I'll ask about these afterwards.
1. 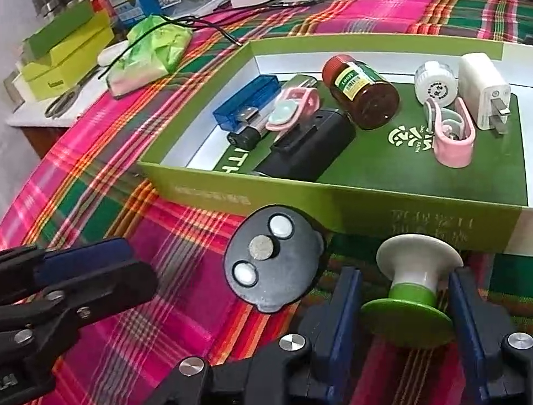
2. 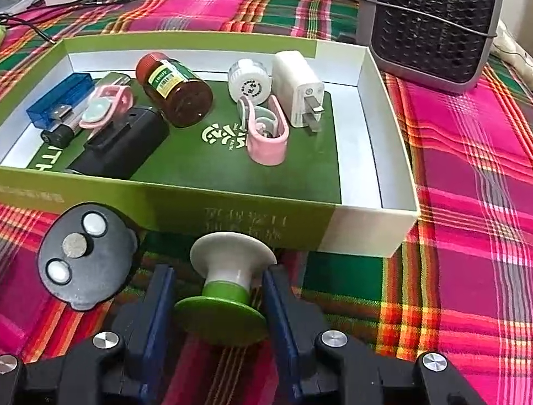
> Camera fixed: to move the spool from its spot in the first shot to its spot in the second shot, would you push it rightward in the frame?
No.
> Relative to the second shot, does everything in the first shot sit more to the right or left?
Right.
